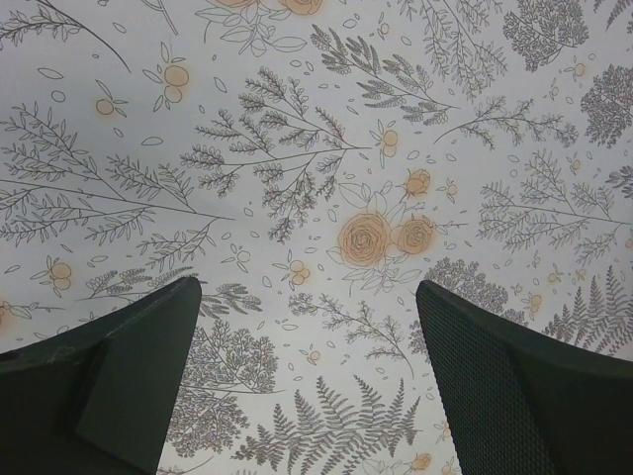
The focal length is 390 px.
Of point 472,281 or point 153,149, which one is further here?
point 472,281

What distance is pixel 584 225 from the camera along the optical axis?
33.0 cm

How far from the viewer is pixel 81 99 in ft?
0.676

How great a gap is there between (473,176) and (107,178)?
9.70 inches

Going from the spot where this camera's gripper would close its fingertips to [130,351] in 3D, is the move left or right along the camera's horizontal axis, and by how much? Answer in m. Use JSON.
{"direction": "left", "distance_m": 0.042}

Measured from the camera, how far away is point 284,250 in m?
0.260

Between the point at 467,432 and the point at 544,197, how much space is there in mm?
271

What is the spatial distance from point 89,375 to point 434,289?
102 mm

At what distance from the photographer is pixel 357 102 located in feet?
0.815

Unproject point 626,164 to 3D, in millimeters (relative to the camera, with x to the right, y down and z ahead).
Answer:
(271, -65, 326)

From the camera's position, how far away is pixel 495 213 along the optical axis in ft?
0.985

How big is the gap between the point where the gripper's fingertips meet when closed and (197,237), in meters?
0.116

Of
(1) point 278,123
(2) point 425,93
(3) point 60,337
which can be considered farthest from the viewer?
(2) point 425,93

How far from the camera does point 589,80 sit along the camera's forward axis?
0.966 ft

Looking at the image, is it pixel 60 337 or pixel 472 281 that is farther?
pixel 472 281

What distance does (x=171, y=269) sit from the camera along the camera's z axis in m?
0.242

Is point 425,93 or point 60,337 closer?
point 60,337

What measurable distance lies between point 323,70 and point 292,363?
0.658ft

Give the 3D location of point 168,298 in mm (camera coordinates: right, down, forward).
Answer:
(-44, 18, 120)

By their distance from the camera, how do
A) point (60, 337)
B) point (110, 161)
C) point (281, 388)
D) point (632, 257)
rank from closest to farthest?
point (60, 337), point (110, 161), point (281, 388), point (632, 257)

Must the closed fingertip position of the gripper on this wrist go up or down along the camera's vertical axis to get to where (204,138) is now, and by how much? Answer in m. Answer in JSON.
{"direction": "up", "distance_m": 0.079}

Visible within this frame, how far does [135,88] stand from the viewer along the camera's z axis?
8.35 inches

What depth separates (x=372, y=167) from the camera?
263 millimetres

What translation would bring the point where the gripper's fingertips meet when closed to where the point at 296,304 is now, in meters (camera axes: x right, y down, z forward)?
(-0.007, 0.026, 0.123)

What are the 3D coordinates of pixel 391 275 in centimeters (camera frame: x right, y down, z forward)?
(6.1, 2.6, 28.8)

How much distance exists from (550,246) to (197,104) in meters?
0.300

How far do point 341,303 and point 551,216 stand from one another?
7.54 inches
